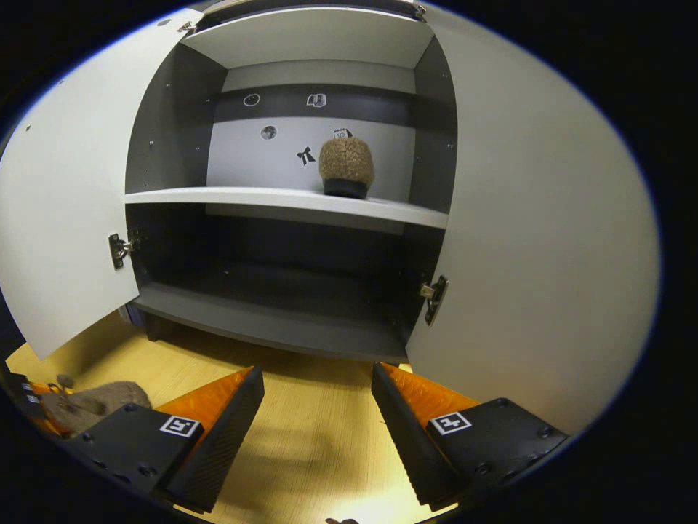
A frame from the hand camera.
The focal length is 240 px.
Guess how far point (273, 442) is from the lens. Give it in mm. No need to be exact. -> 209 mm
How far are the shoe cabinet near (283, 321) and point (317, 331) from each other in mm? No need to be exact. -> 53 mm
How much deeper does point (249, 148) sit in the image than point (382, 207) in mm? No need to be exact. -> 221 mm
